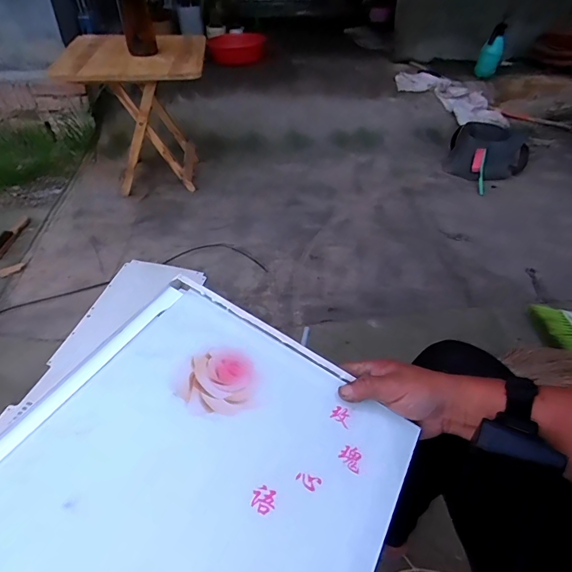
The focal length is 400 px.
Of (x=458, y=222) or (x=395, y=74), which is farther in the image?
(x=395, y=74)

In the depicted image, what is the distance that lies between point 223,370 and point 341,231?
1157 mm

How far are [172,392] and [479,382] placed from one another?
307 mm

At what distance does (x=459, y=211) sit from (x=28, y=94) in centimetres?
197.9

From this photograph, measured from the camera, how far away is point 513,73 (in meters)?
1.995

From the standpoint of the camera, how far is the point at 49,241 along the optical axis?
1403 mm

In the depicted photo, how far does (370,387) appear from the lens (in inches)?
15.48

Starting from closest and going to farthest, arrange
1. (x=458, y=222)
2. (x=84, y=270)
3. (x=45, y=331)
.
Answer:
1. (x=45, y=331)
2. (x=84, y=270)
3. (x=458, y=222)

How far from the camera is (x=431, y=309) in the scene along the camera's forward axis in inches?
45.89

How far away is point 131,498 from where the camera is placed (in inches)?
12.38

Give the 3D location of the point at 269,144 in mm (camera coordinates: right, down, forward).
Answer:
(-84, -704, 1968)

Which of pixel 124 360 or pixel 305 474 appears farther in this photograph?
pixel 124 360

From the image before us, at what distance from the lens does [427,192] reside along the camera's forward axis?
64.63 inches

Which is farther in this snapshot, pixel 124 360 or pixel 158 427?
pixel 124 360

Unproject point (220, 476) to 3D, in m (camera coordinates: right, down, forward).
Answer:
(-0.056, 0.163, 0.338)

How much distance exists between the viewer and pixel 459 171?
177.9 cm

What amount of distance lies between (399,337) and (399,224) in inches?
22.02

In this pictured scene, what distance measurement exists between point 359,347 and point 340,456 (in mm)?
756

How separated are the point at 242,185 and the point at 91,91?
951 millimetres

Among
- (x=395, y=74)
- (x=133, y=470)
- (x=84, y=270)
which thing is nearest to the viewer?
(x=133, y=470)

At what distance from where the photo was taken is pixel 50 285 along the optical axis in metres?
1.261

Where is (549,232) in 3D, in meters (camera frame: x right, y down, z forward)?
(0.901, -0.183, 1.355)

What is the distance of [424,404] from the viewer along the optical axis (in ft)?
1.277
